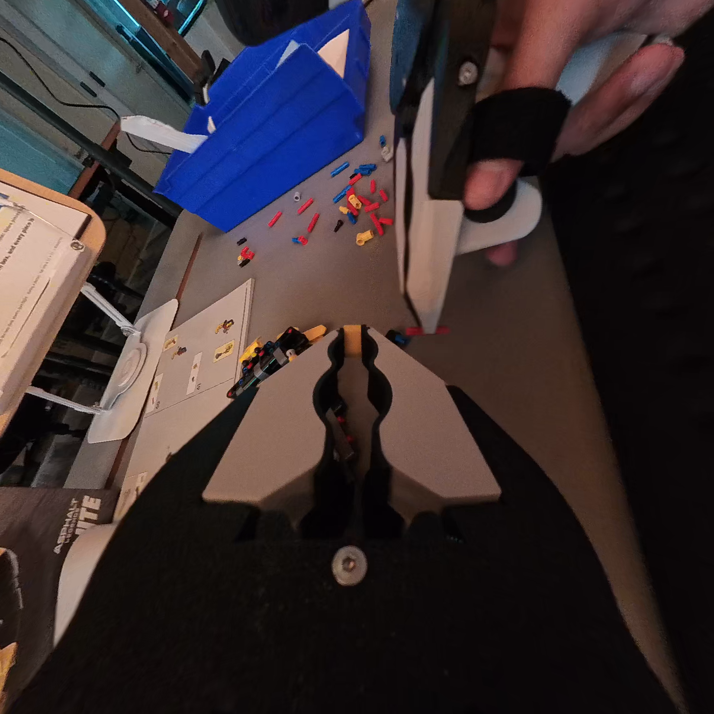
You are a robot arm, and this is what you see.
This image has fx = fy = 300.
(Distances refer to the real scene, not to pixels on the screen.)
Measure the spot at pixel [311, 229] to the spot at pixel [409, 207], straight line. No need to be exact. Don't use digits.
Twenty centimetres
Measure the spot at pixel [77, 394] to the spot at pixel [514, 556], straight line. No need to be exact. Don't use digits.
Two hundred sixty-seven centimetres
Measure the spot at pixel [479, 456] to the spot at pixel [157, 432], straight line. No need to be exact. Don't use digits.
Thirty-nine centimetres
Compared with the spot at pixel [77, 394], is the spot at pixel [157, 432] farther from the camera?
No
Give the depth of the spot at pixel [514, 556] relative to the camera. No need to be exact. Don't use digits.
Five centimetres
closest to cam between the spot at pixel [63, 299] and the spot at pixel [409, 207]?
The spot at pixel [409, 207]
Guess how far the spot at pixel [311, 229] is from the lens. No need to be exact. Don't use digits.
Thirty-three centimetres
